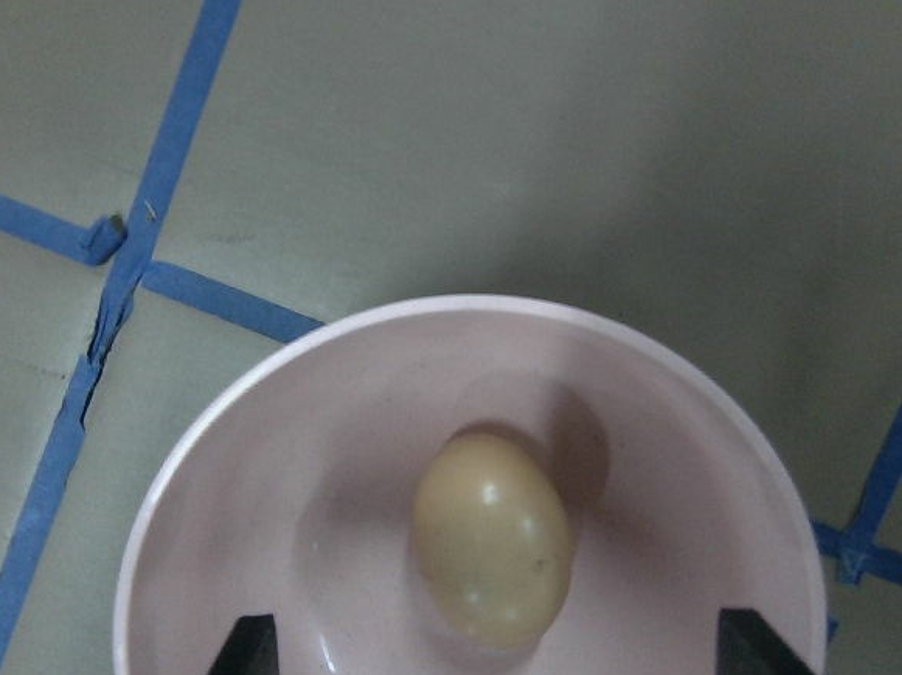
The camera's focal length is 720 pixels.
Moving the round pink bowl at pixel (274, 511) over to the egg requires a horizontal shift in the frame to the right.
Gripper direction (vertical, image) to get closer to the round pink bowl at pixel (274, 511): up.
Gripper direction (vertical, image) to get away from the egg: down.
